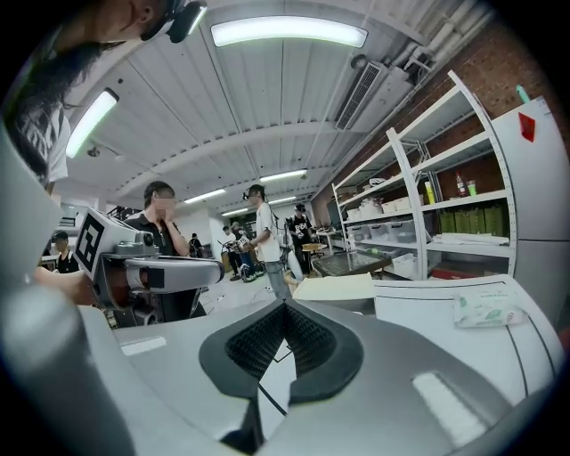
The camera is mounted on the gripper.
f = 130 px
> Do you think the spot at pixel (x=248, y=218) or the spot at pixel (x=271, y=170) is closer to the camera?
The spot at pixel (x=271, y=170)
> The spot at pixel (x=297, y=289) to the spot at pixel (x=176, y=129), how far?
2.55m
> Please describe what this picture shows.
A wide fisheye view from a gripper shows a workshop-like room with several people, a white shelving unit holding various items, and a white table with a soft packet on it.
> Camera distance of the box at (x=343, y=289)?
0.37m
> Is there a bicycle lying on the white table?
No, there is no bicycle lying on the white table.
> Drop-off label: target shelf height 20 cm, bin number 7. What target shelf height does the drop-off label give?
The label gives a target shelf height of 20 cm.
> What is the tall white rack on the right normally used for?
It is normally used for storing things on its shelves.
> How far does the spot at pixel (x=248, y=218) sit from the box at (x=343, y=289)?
5.53m
